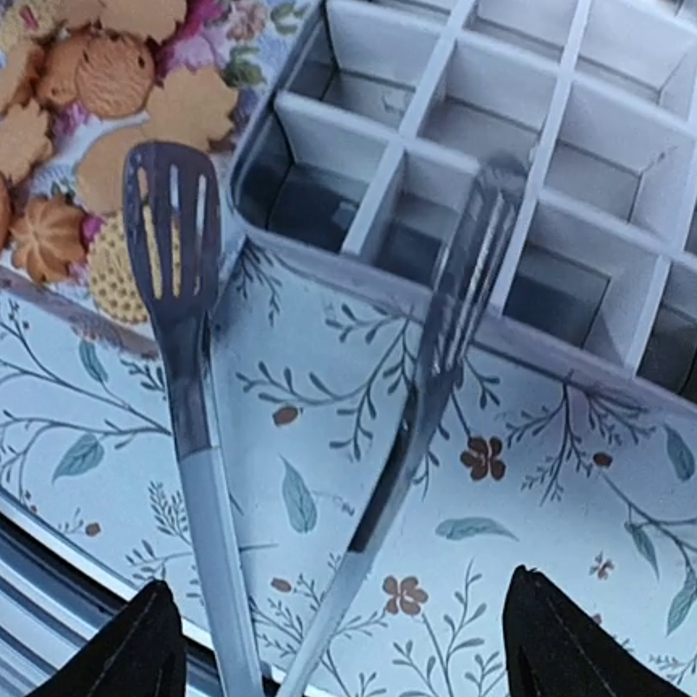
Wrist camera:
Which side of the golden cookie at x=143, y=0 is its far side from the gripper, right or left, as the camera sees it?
Left.

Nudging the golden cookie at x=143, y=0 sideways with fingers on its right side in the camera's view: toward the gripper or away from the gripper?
Away from the gripper.

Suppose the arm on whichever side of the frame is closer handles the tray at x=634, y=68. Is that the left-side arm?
No.

